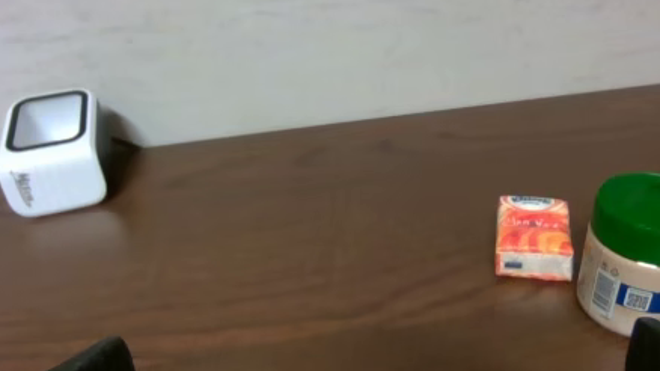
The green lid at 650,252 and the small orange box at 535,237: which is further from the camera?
The small orange box.
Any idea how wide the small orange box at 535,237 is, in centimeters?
5.3 cm.
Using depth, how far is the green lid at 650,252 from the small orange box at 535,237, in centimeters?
8.7 cm.
